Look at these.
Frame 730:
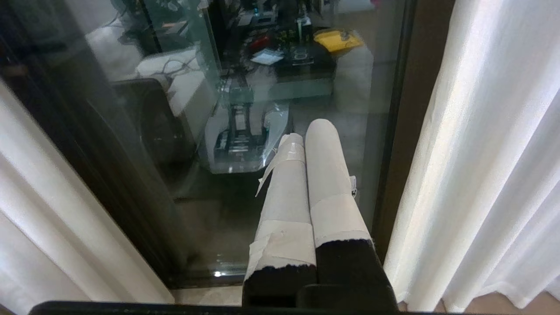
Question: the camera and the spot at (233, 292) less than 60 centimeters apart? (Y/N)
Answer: N

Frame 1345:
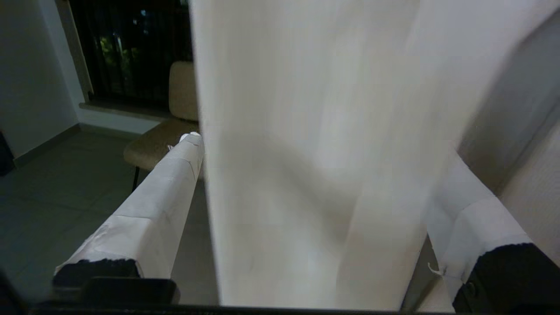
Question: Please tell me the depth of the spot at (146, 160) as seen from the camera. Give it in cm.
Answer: about 157 centimeters

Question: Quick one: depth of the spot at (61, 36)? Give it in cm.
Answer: about 185 centimeters

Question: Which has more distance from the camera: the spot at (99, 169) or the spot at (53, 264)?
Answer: the spot at (99, 169)

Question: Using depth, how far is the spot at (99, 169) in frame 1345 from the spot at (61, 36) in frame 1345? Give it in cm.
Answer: about 91 centimeters

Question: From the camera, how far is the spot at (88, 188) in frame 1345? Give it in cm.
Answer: about 179 centimeters

